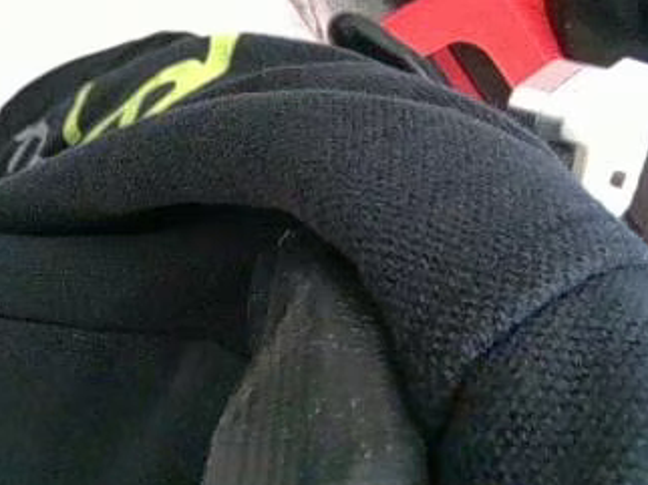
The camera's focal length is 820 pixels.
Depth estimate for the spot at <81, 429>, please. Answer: 11.3 cm
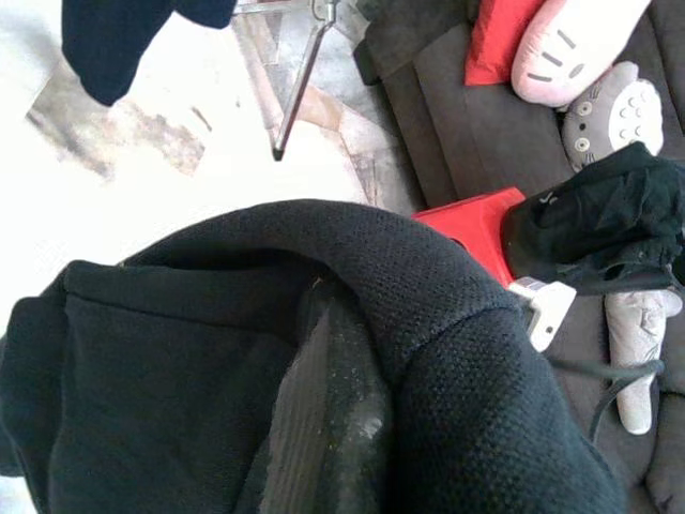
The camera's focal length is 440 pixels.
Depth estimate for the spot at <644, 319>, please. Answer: 111.1 cm
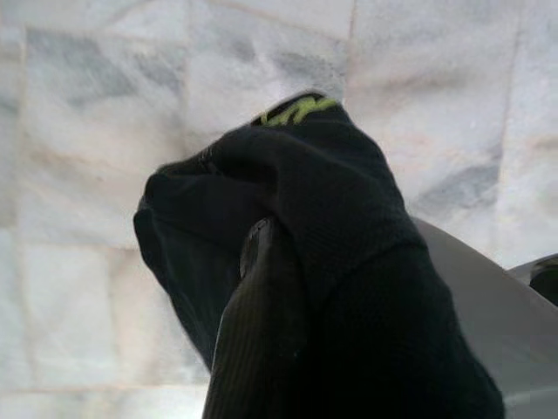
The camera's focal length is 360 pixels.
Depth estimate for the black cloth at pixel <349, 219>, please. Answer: 6.6 cm
